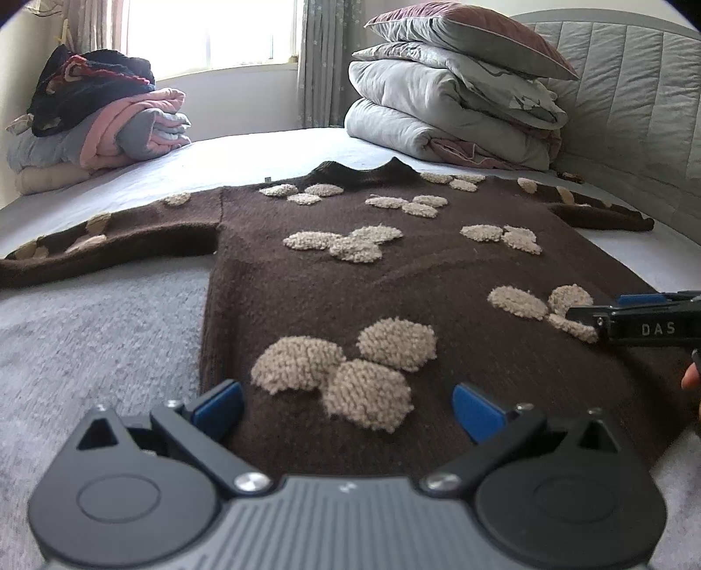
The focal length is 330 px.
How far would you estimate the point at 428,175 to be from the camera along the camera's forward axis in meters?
0.447

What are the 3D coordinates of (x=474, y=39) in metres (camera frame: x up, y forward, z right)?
(0.573, 0.483, 0.270)

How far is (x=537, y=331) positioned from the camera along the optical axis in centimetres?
17.6

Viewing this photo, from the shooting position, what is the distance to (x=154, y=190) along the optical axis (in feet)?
1.602

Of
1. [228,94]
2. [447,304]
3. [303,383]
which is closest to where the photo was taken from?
[303,383]

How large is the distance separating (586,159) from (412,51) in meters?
0.579

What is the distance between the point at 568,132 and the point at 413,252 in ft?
3.006

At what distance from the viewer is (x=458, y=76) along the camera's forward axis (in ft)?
1.844

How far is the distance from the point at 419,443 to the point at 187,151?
45.84 inches

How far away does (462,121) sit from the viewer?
0.625 m

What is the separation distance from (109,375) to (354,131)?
1.042 metres

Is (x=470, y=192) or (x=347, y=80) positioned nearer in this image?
(x=470, y=192)

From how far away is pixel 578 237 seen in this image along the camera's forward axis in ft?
0.965

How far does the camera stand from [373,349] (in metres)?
0.162

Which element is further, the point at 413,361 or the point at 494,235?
the point at 494,235

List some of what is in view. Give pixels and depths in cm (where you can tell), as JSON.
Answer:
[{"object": "brown knitted sweater", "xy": [358, 279], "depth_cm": 21.9}, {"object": "pillow", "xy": [460, 96], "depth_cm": 58.5}, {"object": "padded headboard", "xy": [635, 108]}]

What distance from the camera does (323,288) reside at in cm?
20.9

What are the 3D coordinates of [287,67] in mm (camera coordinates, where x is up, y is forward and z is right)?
(1757, 1899, -445)
